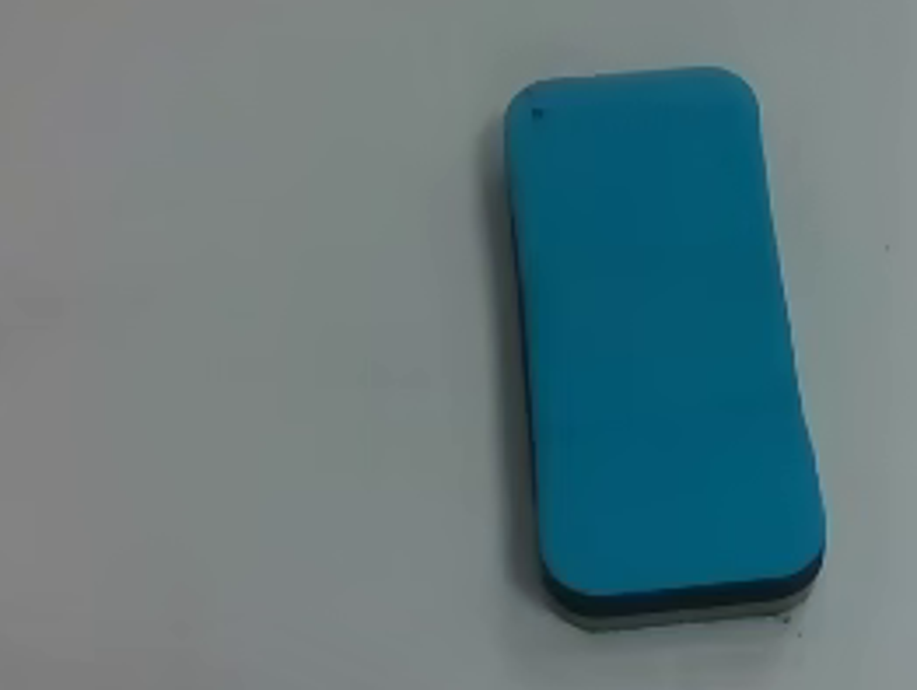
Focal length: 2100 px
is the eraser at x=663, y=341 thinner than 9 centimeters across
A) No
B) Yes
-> B
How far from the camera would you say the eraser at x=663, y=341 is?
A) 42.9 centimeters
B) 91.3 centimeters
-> A
